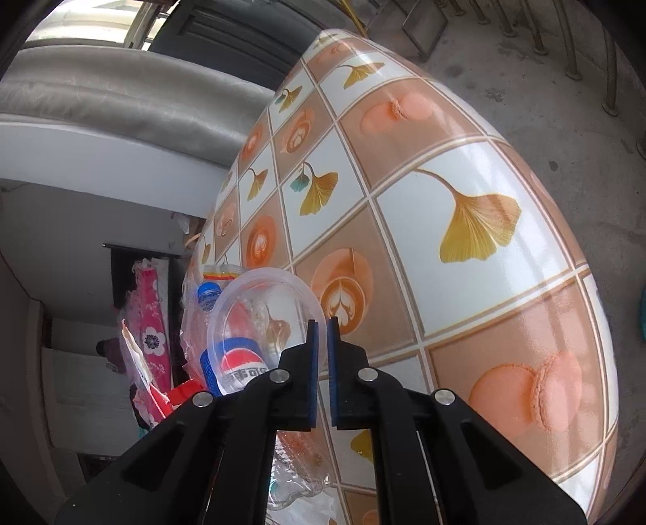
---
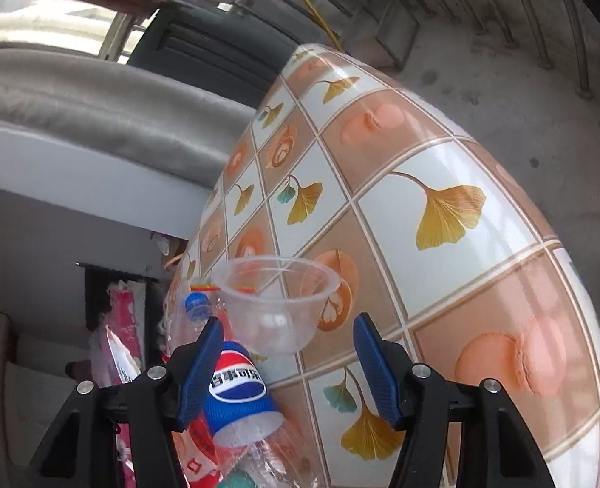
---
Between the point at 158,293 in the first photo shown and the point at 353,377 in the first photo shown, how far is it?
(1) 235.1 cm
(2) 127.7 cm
1
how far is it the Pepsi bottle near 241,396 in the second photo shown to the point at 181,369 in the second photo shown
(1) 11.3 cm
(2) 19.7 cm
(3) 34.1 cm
1
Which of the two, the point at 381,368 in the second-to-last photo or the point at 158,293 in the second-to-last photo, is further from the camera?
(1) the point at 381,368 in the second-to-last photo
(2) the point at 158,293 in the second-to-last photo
2
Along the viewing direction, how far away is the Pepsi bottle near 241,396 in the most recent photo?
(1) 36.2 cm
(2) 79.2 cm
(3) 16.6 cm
3
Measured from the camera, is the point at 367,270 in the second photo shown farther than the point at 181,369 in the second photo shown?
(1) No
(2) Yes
2
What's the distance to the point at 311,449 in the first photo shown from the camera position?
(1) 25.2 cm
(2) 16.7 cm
2
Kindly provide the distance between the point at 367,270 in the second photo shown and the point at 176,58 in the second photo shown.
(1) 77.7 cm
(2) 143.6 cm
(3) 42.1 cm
1
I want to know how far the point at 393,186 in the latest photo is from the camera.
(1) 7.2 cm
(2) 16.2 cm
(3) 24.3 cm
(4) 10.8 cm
2
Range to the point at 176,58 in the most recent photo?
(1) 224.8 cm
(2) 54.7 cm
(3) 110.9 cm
2
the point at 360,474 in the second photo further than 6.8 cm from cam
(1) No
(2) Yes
2
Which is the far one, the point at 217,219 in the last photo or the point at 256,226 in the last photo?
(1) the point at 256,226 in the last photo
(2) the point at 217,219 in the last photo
2
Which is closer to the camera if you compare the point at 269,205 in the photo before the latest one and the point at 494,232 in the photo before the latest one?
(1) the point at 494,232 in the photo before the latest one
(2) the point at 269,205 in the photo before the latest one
1
